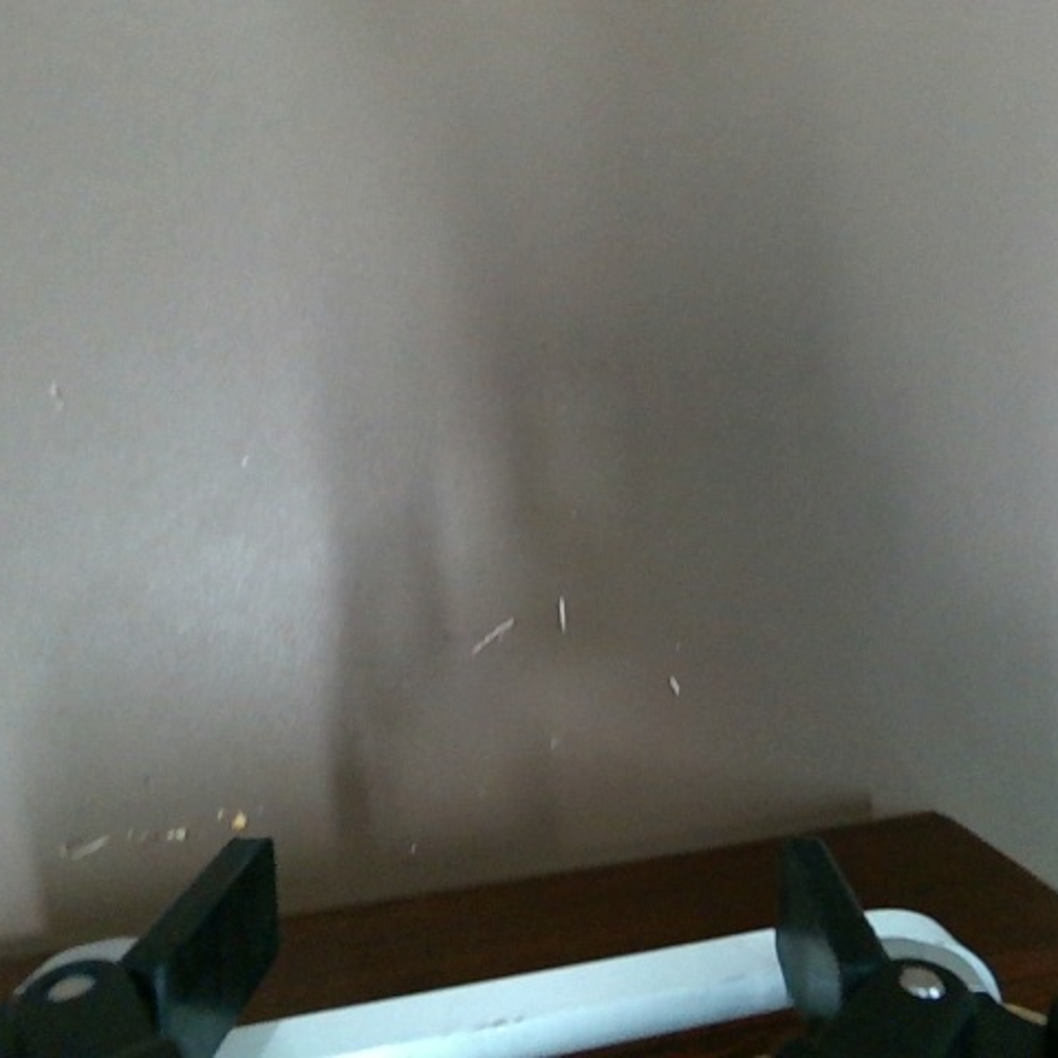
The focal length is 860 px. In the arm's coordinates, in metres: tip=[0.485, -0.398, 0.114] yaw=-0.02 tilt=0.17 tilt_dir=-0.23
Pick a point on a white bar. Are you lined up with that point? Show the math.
White bar: pixel (596, 1006)
Where the gripper would land: (487, 682)
Error right in the image: about 0.013 m
Error up in the image: about -0.031 m
Image right, in the arm's axes = (cos(yaw), sin(yaw)) = (cos(-0.02), sin(-0.02)) = (1.000, -0.020)
Image up, in the arm's axes = (-sin(yaw), cos(yaw)) = (0.020, 1.000)
Move = error right * image right + error up * image up = 0.013 * (1.000, -0.020) + (-0.031) * (0.020, 1.000) = (0.012, -0.031) m
New position = tip + move = (0.485, -0.398) + (0.012, -0.031) = (0.497, -0.429) m
Distance to move = sqrt(0.012^2 + (-0.031)^2) = 0.033 m
Lined up (within 0.02 m)? 0.033 >= 0.02, so no
